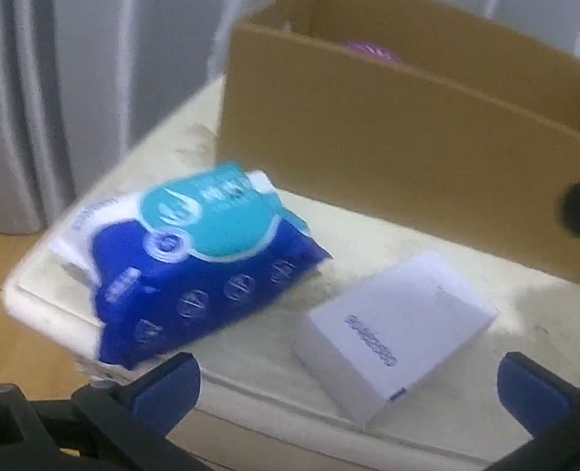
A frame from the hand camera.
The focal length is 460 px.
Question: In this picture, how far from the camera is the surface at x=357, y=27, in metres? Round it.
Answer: Approx. 0.49 metres

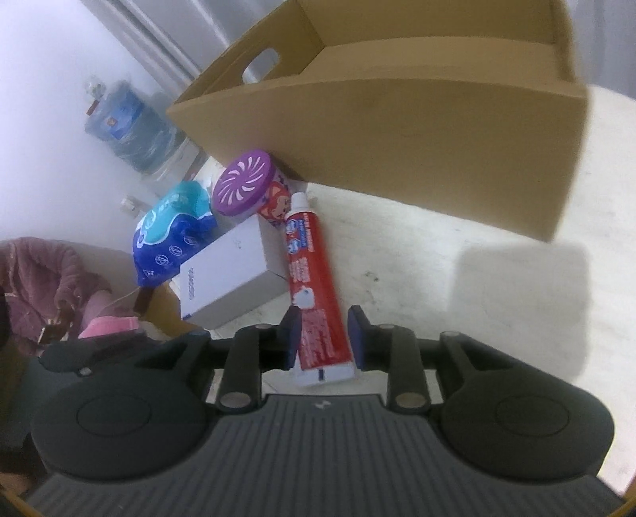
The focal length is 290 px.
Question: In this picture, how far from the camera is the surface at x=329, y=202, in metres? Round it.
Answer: Approx. 0.26 metres

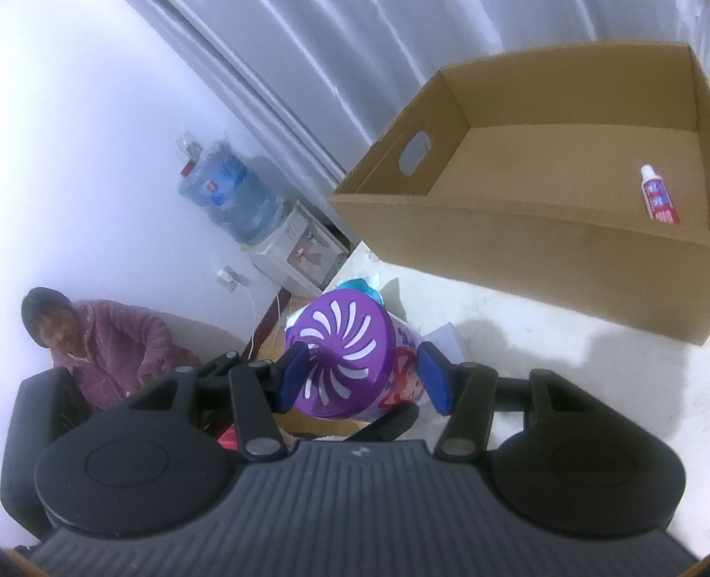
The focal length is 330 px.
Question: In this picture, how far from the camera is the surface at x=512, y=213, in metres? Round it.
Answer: Approx. 0.20 metres

